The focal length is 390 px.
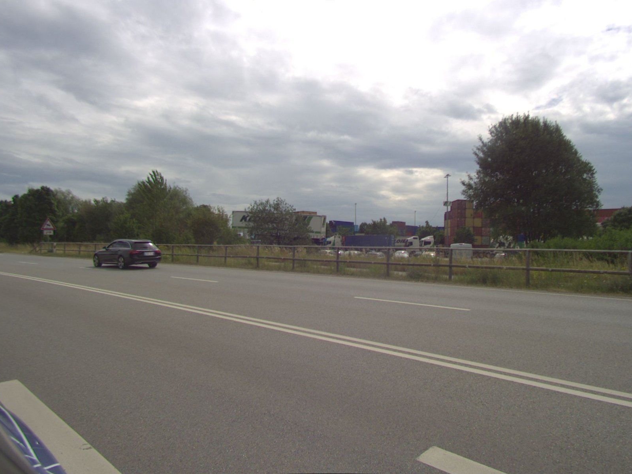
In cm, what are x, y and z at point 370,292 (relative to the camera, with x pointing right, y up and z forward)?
(151, -150, 1081)

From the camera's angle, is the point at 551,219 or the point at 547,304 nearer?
the point at 547,304

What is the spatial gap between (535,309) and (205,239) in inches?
1237

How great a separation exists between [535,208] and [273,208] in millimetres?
21940

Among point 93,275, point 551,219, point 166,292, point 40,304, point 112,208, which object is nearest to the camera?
point 40,304

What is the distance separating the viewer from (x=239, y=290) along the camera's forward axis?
11.9m

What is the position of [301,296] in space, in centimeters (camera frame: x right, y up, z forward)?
(-38, -152, 1034)

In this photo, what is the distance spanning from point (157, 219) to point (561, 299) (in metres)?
47.9

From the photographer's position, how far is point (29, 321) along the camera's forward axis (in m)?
7.46

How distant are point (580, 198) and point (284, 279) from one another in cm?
2655

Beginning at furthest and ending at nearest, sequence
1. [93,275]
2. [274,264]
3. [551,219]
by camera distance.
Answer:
[551,219] > [274,264] > [93,275]

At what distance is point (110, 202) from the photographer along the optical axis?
6710 cm

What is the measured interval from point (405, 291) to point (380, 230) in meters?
67.5

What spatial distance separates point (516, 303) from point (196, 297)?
7759mm

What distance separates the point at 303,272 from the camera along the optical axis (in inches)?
682

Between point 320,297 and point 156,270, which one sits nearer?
point 320,297

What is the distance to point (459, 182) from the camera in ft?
116

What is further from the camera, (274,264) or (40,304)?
(274,264)

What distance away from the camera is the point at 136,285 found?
1352 centimetres

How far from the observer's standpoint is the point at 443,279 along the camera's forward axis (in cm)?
1374

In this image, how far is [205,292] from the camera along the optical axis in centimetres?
1129

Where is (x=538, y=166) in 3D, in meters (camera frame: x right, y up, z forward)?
(17.92, 5.49, 31.00)

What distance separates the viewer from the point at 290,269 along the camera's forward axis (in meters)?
18.8
